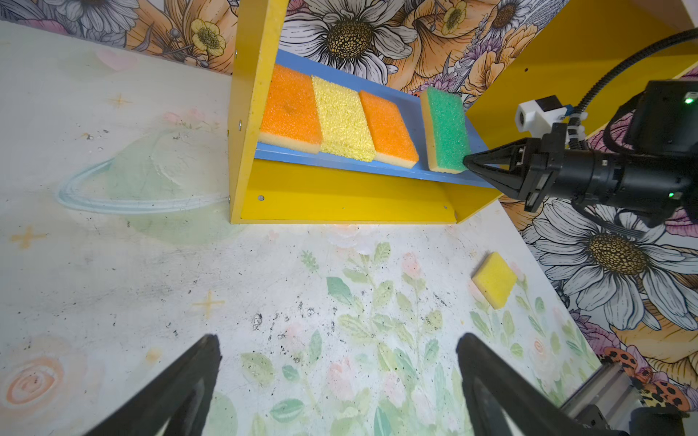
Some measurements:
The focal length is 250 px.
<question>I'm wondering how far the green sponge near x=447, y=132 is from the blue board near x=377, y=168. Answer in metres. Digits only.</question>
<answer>0.126</answer>
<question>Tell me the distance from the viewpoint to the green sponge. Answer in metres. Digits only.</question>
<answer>0.358</answer>
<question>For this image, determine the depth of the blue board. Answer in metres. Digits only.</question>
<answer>0.324</answer>
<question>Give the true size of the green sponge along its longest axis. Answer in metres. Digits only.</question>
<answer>0.121</answer>
